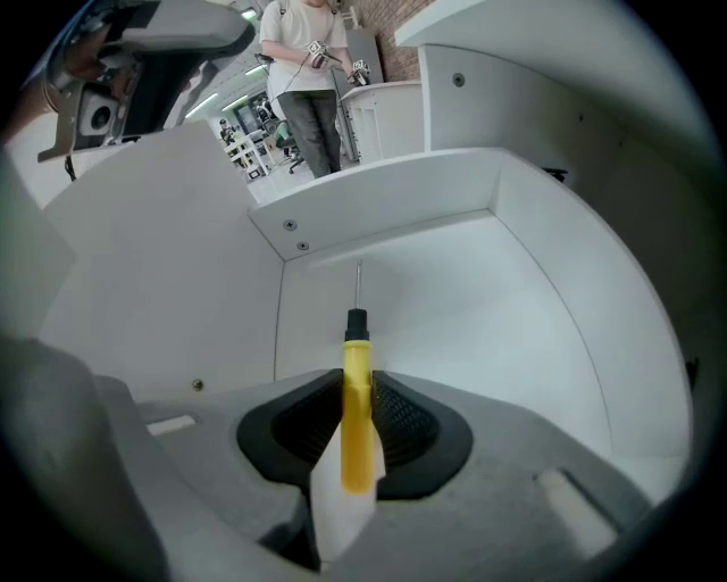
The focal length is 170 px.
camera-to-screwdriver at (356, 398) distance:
0.101 m
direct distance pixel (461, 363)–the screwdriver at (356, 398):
0.091 m
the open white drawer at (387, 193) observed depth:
0.163 m
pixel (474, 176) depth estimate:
0.149 m
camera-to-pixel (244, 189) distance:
0.147 m
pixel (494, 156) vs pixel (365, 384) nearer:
pixel (365, 384)
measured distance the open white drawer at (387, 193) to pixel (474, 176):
0.102 m
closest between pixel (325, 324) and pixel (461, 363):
pixel (461, 363)
